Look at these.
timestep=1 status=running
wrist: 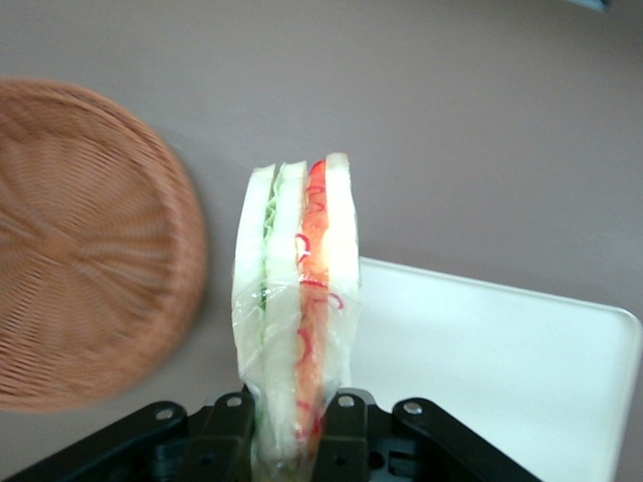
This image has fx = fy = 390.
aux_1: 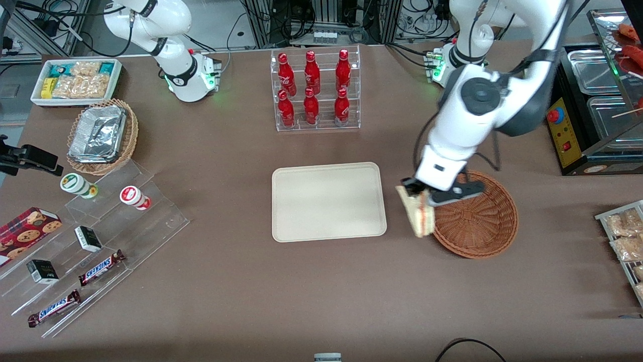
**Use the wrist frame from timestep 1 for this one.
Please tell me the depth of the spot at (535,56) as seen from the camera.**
roughly 43 centimetres

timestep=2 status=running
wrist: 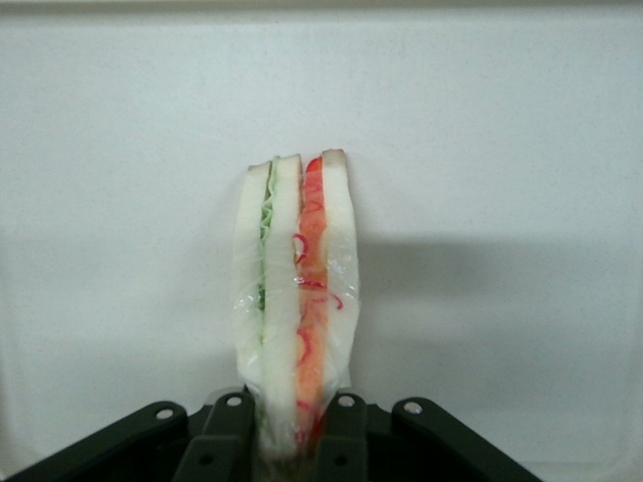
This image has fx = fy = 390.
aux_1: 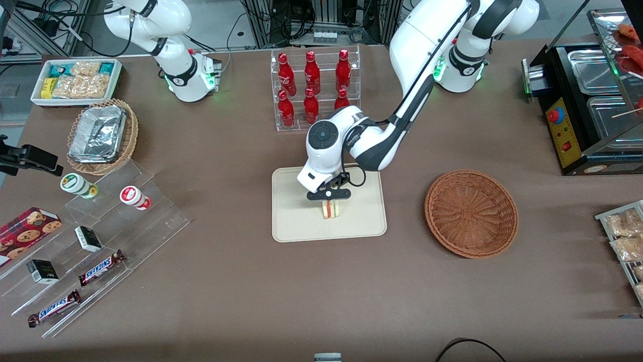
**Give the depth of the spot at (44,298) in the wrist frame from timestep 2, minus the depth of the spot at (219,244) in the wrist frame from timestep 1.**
-19 centimetres

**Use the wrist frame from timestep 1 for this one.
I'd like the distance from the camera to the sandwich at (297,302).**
roughly 14 centimetres

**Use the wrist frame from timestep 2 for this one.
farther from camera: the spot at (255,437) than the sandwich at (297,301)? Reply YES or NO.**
NO

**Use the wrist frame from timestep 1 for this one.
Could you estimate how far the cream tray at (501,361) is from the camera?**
roughly 44 centimetres

